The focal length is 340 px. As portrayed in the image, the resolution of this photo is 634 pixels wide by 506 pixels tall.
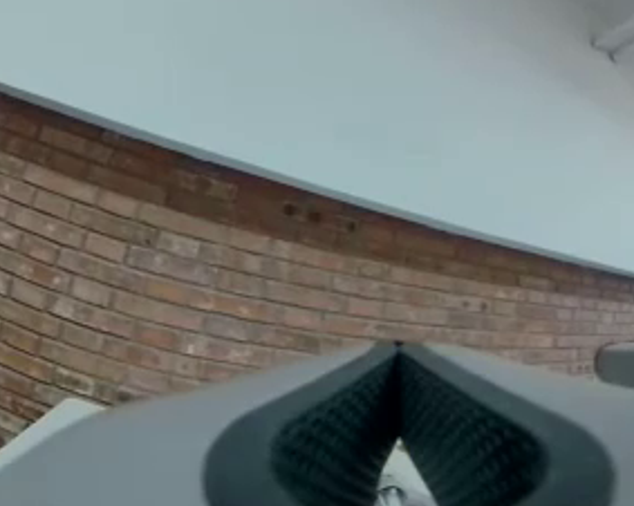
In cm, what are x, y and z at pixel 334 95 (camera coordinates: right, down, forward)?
(3.7, -43.9, 88.4)

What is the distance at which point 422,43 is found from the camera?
97.2 cm

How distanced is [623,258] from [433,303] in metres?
0.995

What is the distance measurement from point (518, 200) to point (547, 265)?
0.395 m

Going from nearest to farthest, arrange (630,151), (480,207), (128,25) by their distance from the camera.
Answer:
1. (128,25)
2. (480,207)
3. (630,151)

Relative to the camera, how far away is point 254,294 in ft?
3.114

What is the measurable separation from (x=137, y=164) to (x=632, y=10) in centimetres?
281.7

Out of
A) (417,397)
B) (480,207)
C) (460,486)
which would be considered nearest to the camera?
(460,486)

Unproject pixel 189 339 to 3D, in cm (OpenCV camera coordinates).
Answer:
(-33.2, 22.7, 90.4)

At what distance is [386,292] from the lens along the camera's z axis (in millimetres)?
1034

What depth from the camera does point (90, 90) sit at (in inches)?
28.93

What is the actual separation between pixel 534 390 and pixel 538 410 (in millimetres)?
10

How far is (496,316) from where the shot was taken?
112.2 centimetres

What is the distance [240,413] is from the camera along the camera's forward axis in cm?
7.6

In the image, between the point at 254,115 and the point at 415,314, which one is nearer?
the point at 254,115

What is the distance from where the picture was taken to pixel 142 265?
889 millimetres

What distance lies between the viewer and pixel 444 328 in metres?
1.073

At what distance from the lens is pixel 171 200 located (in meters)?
0.912

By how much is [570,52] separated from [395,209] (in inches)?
55.31

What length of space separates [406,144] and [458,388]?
3.098ft

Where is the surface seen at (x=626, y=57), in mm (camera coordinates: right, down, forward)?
(2019, -1241, 1385)

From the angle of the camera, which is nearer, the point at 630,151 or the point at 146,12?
the point at 146,12

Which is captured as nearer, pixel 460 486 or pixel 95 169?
pixel 460 486
